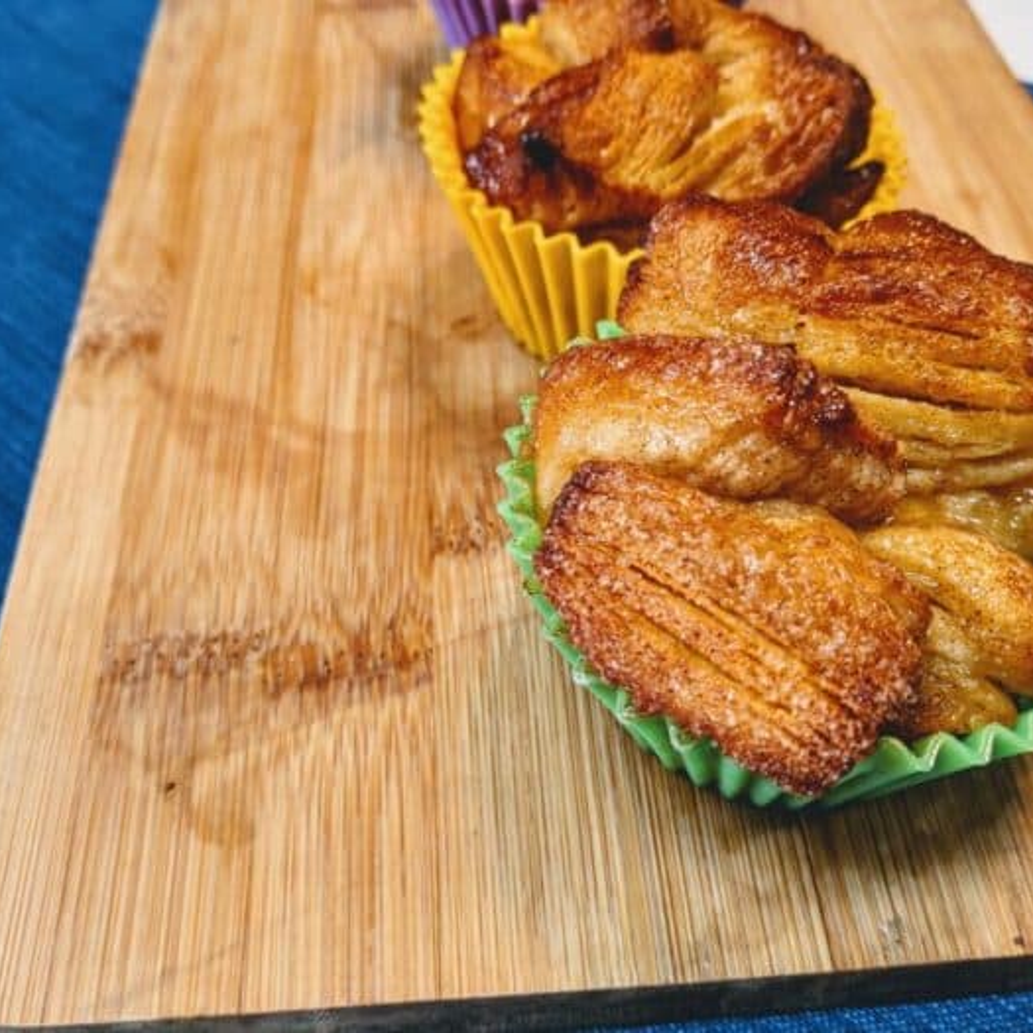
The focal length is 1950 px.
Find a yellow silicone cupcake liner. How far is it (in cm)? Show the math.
Location: (561, 262)
Edges: (467, 235), (892, 207)
Size in the image = √((892 - 467)² + (235 - 207)²) = 426 px
Real size ≈ 6.0 cm
Depth = focal length × real size / size in the image = 1950 × 6.0 / 426 = 27.5 cm
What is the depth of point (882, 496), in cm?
21.7
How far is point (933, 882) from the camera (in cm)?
22.7
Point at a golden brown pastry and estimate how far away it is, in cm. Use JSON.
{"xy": [906, 353], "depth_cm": 22.3}
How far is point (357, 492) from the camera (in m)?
0.270
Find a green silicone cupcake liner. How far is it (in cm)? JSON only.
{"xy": [894, 754], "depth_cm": 20.9}
